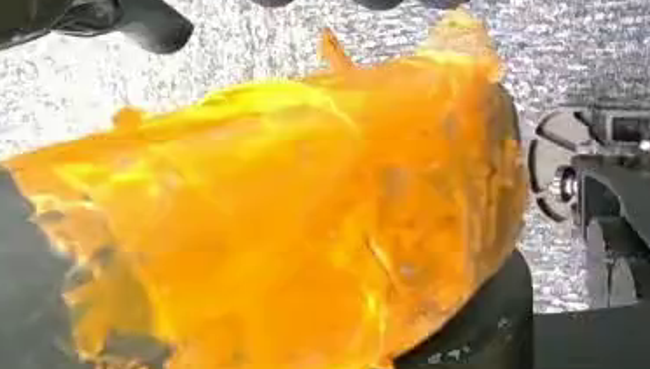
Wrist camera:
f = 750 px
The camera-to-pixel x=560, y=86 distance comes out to 395 millimeters.
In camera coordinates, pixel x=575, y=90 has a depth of 391 millimeters.
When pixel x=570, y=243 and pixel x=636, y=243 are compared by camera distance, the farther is pixel x=570, y=243.
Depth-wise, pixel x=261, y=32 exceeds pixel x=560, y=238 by 101 millimeters.
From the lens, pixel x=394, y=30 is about 447 millimeters away.
